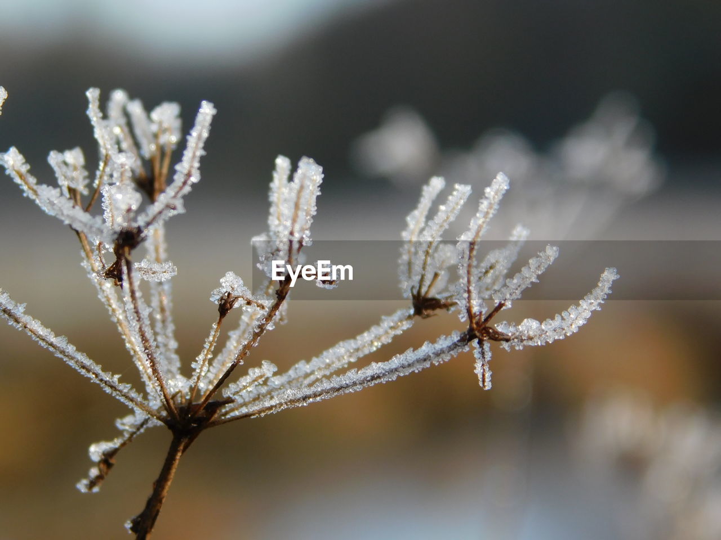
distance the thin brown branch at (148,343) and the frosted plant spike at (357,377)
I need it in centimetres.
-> 1.5 centimeters.
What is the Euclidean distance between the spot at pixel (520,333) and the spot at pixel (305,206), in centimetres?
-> 1.9 centimeters.
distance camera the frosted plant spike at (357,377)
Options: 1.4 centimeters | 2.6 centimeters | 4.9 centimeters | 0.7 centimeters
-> 4.9 centimeters
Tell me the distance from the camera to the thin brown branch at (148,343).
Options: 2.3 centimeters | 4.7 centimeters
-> 4.7 centimeters
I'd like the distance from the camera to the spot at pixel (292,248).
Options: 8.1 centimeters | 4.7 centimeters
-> 4.7 centimeters
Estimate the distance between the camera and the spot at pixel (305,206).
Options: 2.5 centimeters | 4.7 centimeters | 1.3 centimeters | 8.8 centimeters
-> 4.7 centimeters
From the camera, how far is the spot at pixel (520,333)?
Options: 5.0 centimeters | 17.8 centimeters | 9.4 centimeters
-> 5.0 centimeters
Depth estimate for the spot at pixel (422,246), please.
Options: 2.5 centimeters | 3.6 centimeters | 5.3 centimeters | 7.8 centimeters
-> 5.3 centimeters
